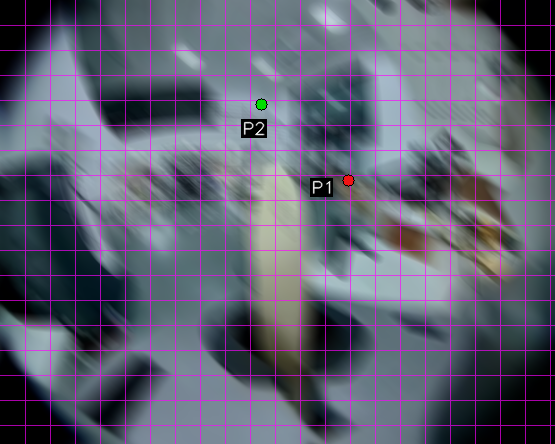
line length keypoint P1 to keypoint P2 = 5.47 m
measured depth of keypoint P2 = 5.13 m
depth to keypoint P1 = 4.16 m
